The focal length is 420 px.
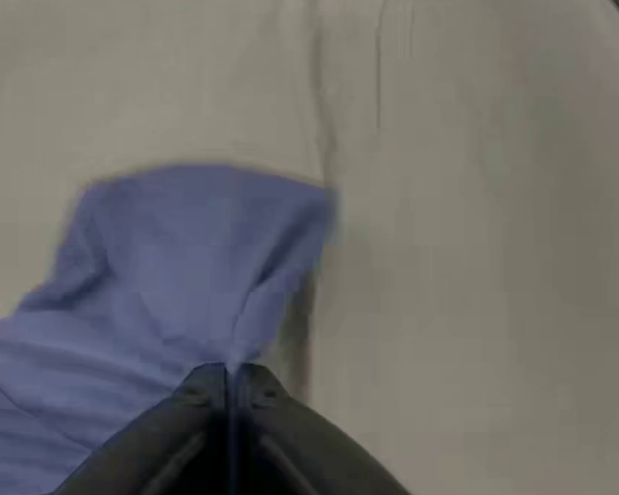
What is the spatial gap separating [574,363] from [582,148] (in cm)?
17.6

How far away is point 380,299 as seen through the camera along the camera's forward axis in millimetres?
242

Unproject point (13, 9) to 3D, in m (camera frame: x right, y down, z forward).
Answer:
(-0.305, -0.249, 0.311)

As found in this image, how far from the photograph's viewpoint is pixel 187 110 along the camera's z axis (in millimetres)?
277

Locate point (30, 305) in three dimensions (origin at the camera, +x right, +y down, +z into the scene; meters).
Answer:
(-0.163, 0.039, 0.208)

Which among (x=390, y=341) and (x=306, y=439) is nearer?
(x=306, y=439)

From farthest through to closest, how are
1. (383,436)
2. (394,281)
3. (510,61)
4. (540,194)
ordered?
(510,61) → (540,194) → (394,281) → (383,436)

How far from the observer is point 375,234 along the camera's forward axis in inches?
10.10

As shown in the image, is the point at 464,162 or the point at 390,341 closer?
the point at 390,341

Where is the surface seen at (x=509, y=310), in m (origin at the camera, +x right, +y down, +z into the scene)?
(0.127, 0.041, 0.247)

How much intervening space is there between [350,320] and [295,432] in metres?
0.14

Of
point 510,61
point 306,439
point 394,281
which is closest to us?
point 306,439

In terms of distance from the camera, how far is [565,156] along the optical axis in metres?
0.30

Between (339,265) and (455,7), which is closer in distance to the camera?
(339,265)

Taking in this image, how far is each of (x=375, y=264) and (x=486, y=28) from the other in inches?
10.72

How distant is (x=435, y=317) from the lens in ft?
0.79

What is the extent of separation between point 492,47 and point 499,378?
0.929ft

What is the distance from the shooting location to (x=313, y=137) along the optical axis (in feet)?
0.91

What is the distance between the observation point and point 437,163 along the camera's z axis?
28.0cm

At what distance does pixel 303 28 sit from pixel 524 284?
26.1 centimetres

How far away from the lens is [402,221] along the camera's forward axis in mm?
261

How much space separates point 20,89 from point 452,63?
0.37 meters

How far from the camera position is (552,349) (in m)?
0.24
